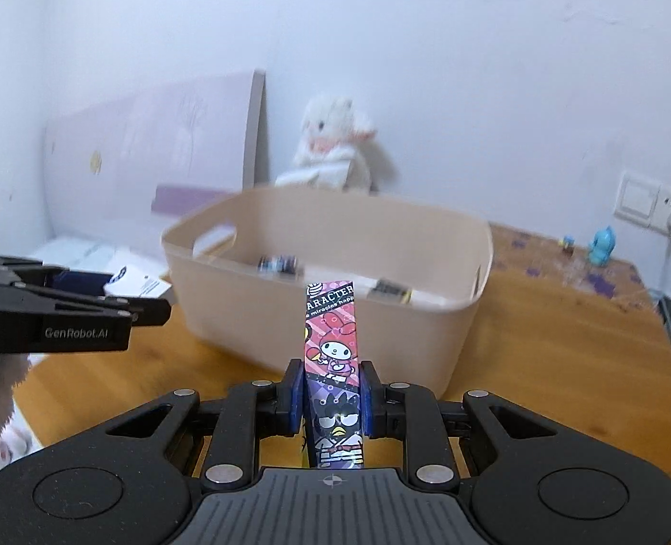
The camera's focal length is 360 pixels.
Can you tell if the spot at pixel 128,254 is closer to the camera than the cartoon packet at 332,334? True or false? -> False.
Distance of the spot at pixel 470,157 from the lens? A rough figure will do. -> 63 cm.
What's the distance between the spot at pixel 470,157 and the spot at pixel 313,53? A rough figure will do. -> 40 cm.
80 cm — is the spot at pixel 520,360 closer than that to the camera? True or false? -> True.
